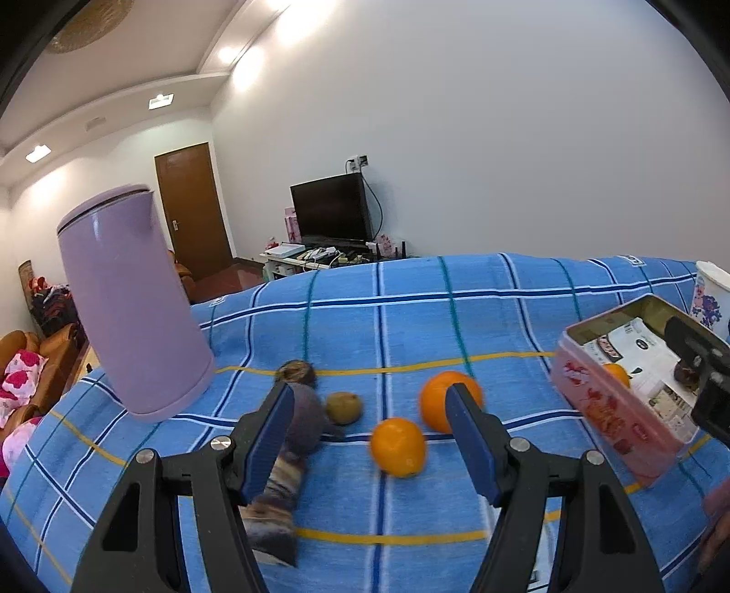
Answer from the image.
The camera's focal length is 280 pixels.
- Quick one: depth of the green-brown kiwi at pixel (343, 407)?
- Its depth is about 19.8 centimetres.
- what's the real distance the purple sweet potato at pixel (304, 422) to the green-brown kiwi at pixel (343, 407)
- Looks like 4.0 centimetres.
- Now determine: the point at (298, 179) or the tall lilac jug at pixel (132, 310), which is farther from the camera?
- Probably the point at (298, 179).
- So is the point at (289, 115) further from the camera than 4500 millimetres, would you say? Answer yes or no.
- no
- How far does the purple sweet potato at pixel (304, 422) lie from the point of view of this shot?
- 16.5 centimetres, roughly.
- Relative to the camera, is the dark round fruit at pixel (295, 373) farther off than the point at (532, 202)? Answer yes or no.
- no
